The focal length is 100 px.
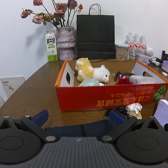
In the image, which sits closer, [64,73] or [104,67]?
[64,73]

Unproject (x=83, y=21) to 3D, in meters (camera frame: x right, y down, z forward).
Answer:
(0.003, -0.410, 0.541)

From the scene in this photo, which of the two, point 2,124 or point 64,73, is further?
point 64,73

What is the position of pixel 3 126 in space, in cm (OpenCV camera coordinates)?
(-7.7, 4.1, 6.2)

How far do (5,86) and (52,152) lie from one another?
51.22 inches

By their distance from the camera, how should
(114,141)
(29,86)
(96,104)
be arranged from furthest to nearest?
1. (29,86)
2. (96,104)
3. (114,141)

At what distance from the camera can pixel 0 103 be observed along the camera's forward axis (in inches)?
38.51

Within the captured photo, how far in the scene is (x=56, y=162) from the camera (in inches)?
1.38

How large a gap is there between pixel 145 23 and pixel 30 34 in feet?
3.286

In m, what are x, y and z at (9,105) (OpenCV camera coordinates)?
(-0.242, 0.070, 0.239)

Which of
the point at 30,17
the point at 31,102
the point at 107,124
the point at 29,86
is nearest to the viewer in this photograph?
the point at 107,124

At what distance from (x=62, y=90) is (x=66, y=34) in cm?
51.0

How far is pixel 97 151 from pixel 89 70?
29.7 cm

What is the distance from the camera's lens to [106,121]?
0.194m

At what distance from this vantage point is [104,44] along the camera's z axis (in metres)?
0.600

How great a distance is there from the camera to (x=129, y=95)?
0.213m

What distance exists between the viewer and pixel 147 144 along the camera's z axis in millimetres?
43

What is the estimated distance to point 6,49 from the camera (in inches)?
27.93

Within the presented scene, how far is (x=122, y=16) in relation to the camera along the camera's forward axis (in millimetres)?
583

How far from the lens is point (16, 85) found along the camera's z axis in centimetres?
89.9

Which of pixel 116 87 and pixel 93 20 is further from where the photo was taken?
pixel 93 20

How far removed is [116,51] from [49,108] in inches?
22.76

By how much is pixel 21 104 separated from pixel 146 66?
0.481m
